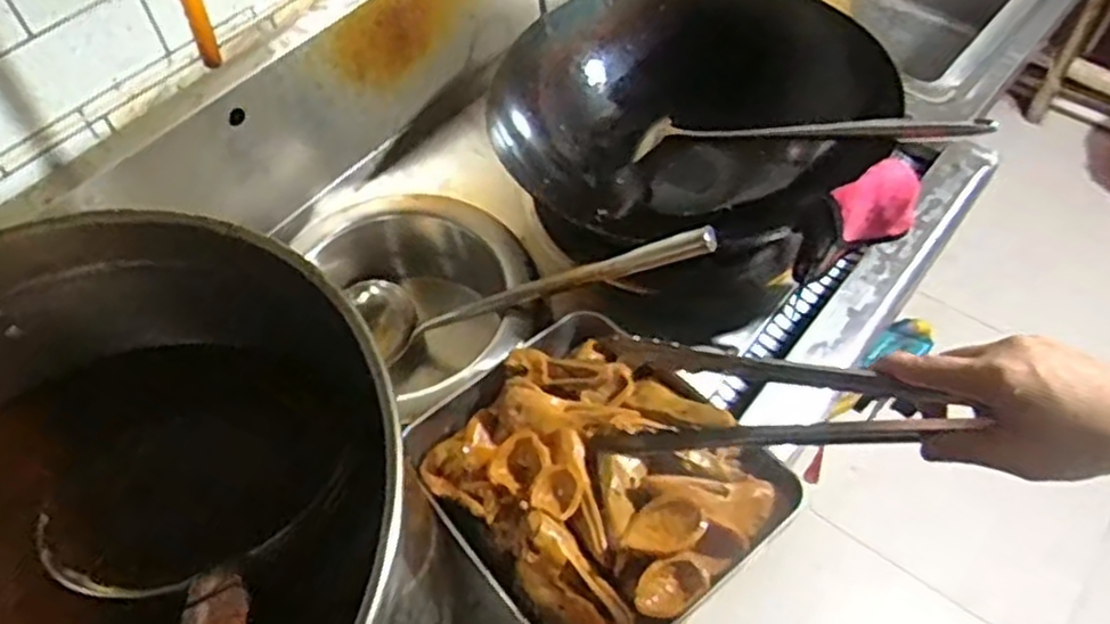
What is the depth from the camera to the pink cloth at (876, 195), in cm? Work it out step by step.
Edge pixels: (830, 193), (920, 193)
Actual size parallel to the image plane ≈ 8.3 cm
Size in pixels = 920 - 830 = 90 px
Focal length ≈ 820 px
Distance from the camera = focal length · actual size / size in pixels = 820 · 8.3 / 90 = 75.6 cm
